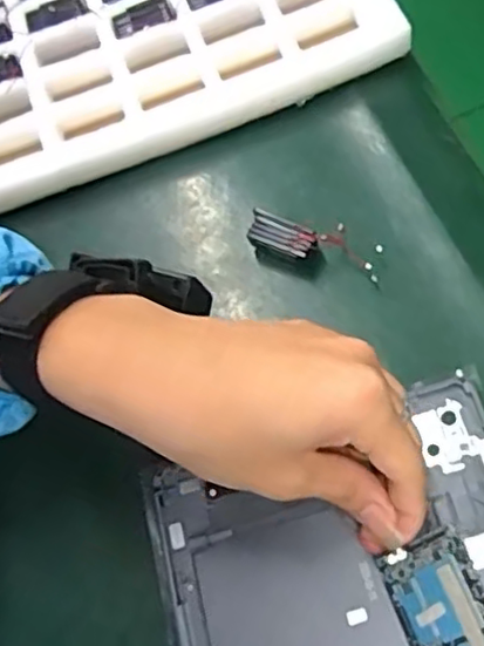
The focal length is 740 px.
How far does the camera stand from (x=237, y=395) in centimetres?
27.3

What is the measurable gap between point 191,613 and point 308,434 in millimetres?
120

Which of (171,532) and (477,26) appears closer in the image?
(171,532)

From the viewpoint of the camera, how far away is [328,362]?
0.911ft

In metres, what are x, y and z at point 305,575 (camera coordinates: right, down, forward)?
(0.030, 0.113, 0.339)

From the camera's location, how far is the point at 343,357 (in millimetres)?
282

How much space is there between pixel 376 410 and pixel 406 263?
0.147 m

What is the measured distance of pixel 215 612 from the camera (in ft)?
1.117

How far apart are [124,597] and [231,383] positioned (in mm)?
163

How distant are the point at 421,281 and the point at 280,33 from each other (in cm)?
18.4

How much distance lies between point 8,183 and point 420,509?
311 millimetres

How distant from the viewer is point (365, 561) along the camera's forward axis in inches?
13.14

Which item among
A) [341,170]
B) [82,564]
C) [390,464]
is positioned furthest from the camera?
[341,170]

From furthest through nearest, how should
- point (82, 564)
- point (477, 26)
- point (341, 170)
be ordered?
point (477, 26), point (341, 170), point (82, 564)

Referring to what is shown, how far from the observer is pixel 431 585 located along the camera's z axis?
0.972ft

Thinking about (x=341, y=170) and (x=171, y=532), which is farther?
(x=341, y=170)

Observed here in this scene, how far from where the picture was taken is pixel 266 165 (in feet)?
1.463

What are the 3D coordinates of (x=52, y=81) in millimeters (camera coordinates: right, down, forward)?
(-119, -155, 477)

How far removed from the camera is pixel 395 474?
0.945ft

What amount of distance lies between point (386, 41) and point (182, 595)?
32.7cm

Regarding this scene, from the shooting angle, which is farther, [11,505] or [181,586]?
[11,505]

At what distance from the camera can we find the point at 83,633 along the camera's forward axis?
37.5cm

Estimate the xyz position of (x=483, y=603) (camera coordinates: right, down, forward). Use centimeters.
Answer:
(9.3, 10.7, 28.2)
